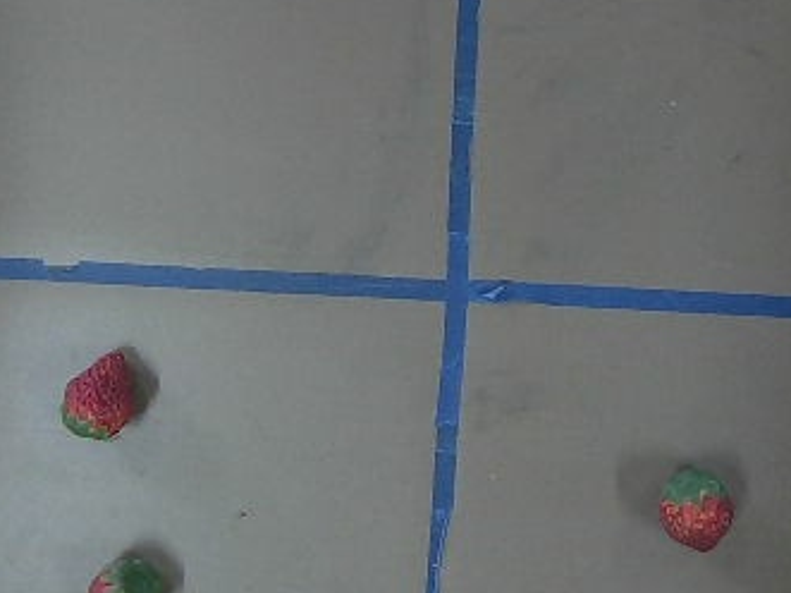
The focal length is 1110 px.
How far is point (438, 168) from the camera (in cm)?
50.2
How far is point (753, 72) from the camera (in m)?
0.497
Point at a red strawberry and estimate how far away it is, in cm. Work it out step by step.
Pixel: (696, 500)
Edges: (681, 543), (712, 473)
Apparent size = sqrt((712 - 681)**2 + (543 - 473)**2) = 77 px
Actual size ~ 3.3 cm
Depth = focal length * actual size / apparent size = 1110 * 3.3 / 77 = 47.6 cm
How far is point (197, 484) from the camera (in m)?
0.513
